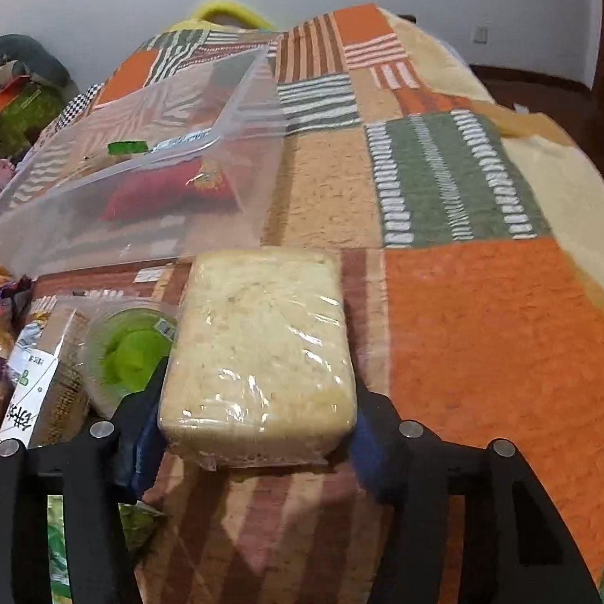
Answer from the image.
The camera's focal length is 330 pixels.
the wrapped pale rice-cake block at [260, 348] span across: 54 millimeters
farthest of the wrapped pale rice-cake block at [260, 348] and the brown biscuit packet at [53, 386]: the brown biscuit packet
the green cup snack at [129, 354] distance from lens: 120 millimeters
